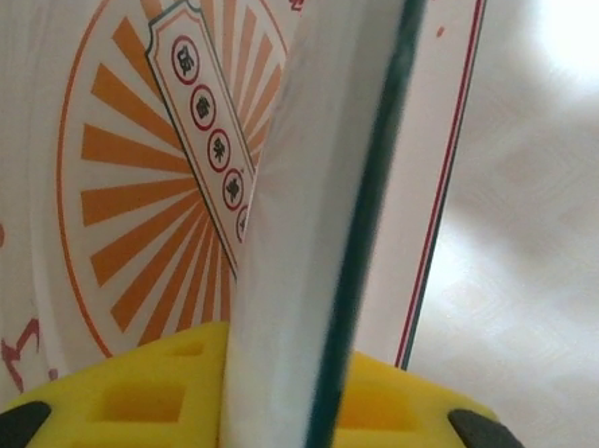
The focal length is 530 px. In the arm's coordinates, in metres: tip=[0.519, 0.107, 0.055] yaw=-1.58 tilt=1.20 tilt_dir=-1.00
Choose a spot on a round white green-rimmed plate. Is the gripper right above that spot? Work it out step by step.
Round white green-rimmed plate: pixel (120, 8)
Where the gripper would land: (95, 327)
Error right in the image ≈ 0.002 m
Error up in the image ≈ 0.068 m
Image right, in the arm's axes = (cos(yaw), sin(yaw)) = (cos(-1.58), sin(-1.58)) = (-0.009, -1.000)
Image up, in the arm's axes = (-sin(yaw), cos(yaw)) = (1.000, -0.009)
Move = error right × image right + error up × image up = 0.002 × (-0.009, -1.000) + 0.068 × (1.000, -0.009) = (0.068, -0.003) m
Target = tip + move = (0.519, 0.107) + (0.068, -0.003) = (0.587, 0.104) m
Length of the move = √(0.068² + (-0.003)²) = 0.068 m
Lined up (within 0.02 m)? 0.068 ≥ 0.02, so no
